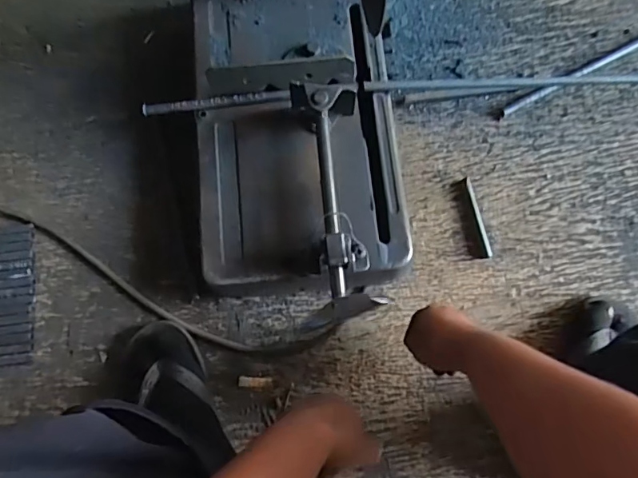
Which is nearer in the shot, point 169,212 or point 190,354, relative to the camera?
point 190,354

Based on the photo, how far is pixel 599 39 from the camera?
0.71 metres

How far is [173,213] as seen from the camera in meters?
0.66

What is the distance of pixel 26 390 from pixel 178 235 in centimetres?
26.7

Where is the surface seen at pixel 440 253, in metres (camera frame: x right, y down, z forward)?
(0.158, 0.019, 0.647)

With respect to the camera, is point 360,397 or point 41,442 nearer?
point 41,442

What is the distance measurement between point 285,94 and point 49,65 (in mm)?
373

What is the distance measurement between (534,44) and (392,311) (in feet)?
1.44

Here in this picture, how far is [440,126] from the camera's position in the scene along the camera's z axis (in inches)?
27.09

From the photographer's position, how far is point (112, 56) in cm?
72.8

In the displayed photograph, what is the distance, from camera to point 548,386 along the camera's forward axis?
1.031ft

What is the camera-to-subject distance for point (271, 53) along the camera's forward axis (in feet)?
2.12

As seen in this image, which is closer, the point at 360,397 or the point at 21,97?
the point at 360,397

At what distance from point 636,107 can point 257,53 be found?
525mm

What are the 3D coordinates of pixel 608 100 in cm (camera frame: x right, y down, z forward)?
(40.0, -19.2, 68.6)

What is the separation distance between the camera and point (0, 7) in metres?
0.74

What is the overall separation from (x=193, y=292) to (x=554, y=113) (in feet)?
1.80

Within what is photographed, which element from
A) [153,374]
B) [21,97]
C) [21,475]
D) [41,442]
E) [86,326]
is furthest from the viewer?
[21,97]

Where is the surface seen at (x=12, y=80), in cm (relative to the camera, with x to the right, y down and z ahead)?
(-44.1, -22.8, 71.1)

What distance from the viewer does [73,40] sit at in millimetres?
734

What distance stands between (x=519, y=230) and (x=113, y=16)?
66.2 cm

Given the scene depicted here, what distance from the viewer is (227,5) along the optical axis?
0.67 m

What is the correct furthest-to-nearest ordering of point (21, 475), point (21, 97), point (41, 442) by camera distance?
point (21, 97) > point (41, 442) > point (21, 475)
